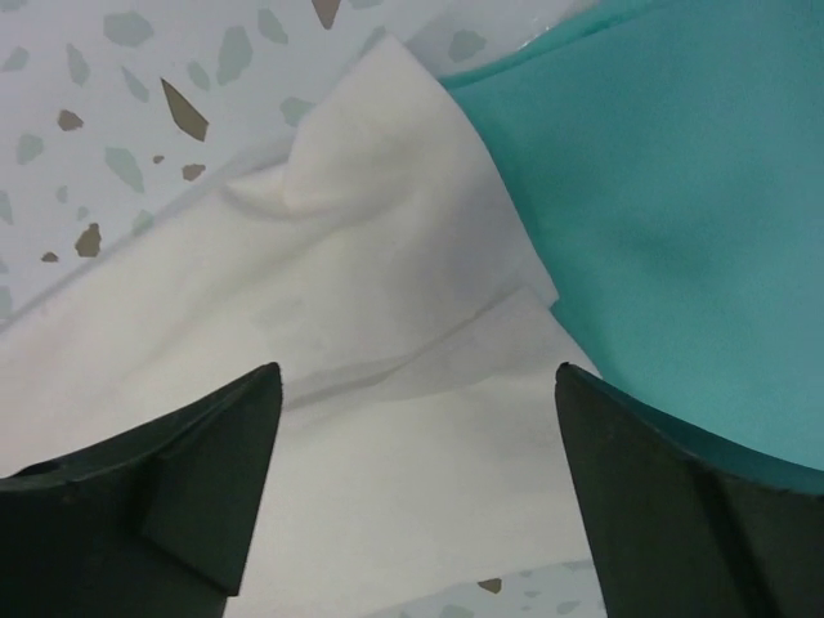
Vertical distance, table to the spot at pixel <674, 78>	0.6 inches
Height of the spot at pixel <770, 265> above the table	0.9 inches
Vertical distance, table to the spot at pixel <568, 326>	0.7 inches
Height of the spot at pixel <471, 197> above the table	0.6 inches
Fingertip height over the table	3.0 inches
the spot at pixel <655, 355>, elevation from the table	0.9 inches
